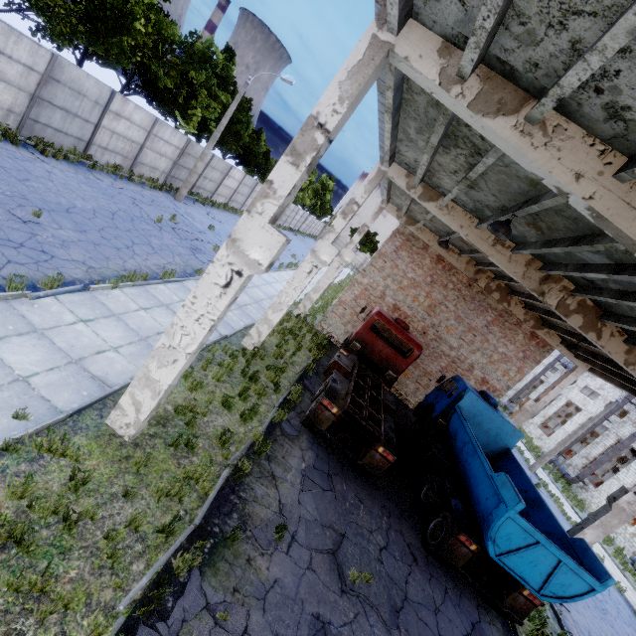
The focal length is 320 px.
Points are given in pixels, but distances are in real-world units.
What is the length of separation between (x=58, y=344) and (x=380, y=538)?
29.6ft

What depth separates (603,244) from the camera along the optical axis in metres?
5.50

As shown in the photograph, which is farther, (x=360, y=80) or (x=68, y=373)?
(x=68, y=373)

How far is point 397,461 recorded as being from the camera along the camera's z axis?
40.8 feet

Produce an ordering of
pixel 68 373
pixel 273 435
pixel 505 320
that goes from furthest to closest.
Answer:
pixel 505 320
pixel 273 435
pixel 68 373

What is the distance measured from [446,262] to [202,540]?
1623 centimetres

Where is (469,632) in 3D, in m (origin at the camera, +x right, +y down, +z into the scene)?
(3.73, 7.75, 7.83)

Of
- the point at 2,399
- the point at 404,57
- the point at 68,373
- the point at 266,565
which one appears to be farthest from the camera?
the point at 68,373

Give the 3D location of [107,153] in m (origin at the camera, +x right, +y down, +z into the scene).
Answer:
(-11.30, -8.84, 17.09)

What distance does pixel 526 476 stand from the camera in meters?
11.3

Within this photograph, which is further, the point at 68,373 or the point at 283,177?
the point at 68,373

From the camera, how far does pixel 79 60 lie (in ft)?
55.6

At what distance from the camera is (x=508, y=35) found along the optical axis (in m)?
3.36

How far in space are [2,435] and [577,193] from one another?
8712 millimetres

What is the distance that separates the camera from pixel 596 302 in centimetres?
937

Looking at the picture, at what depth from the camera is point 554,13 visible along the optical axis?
2.87 m

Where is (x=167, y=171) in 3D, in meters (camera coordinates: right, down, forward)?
(-10.18, -9.91, 21.50)

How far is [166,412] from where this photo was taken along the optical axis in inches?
281

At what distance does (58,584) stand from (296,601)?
3.78 metres

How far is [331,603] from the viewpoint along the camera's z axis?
20.0 feet

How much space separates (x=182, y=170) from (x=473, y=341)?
22196 millimetres

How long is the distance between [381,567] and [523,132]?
913 centimetres

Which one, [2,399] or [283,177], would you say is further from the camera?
[2,399]
